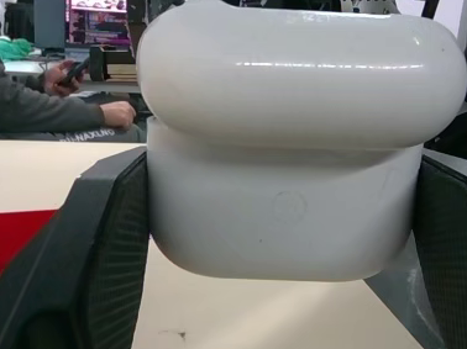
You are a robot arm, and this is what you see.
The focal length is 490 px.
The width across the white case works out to 0.050 m.
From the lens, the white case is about 0.081 m away.
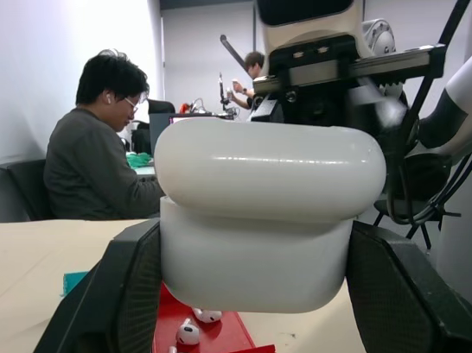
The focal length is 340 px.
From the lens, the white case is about 0.083 m away.
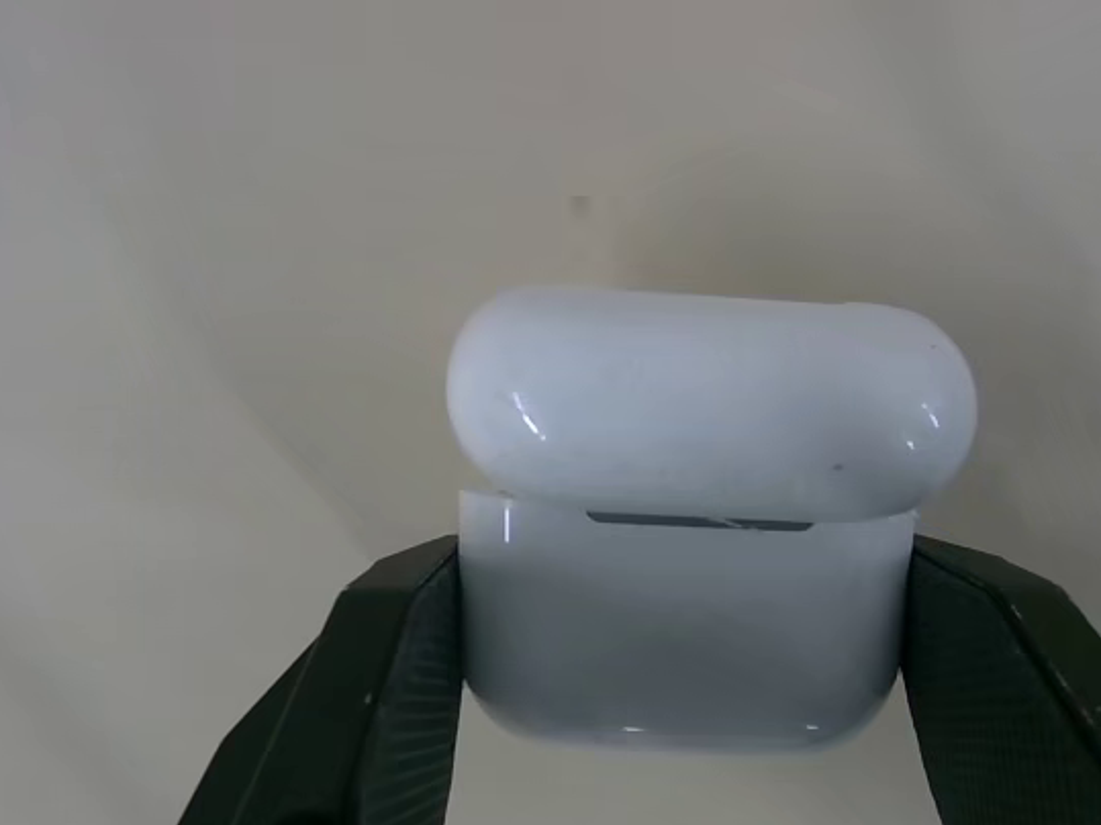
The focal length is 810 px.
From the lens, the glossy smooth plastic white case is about 0.082 m away.
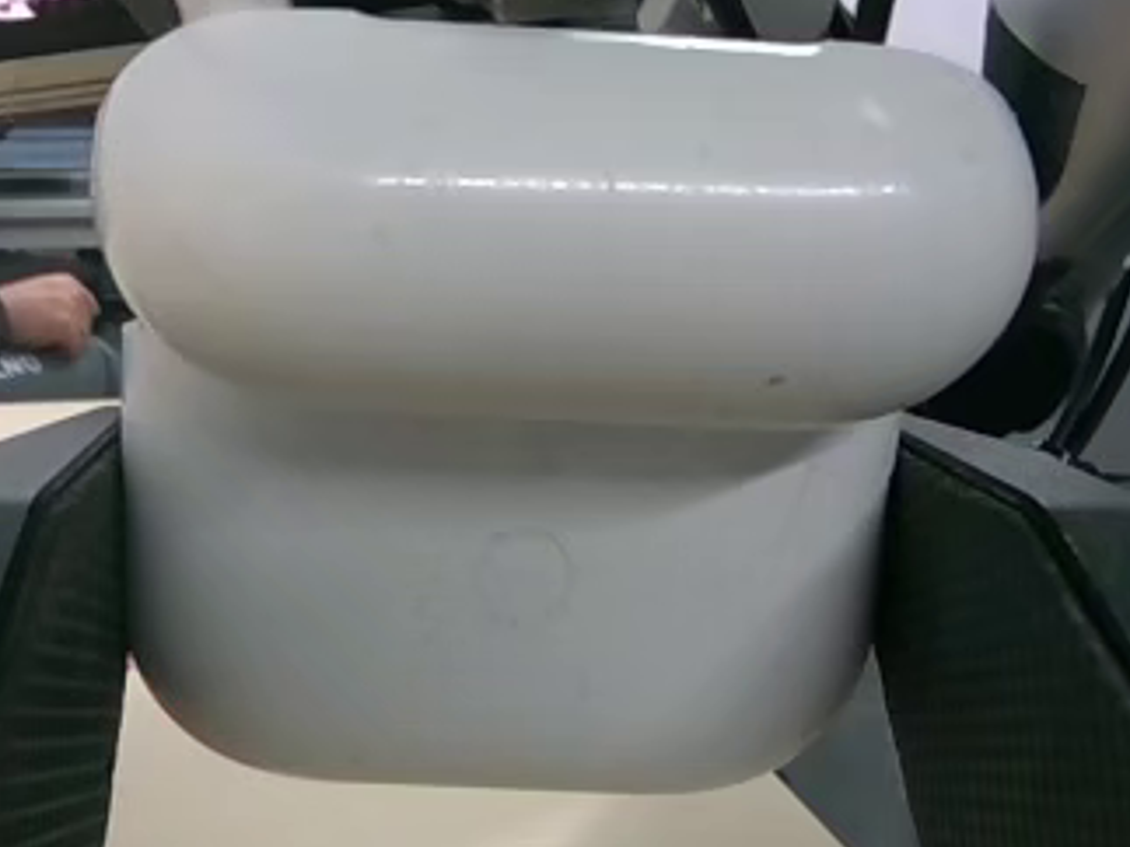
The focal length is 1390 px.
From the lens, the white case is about 0.080 m away.
